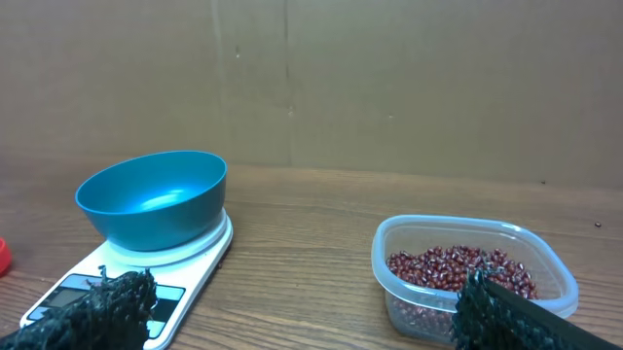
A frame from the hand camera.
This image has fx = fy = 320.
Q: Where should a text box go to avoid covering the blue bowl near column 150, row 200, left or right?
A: Right.
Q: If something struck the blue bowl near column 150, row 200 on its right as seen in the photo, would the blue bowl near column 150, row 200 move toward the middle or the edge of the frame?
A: The edge.
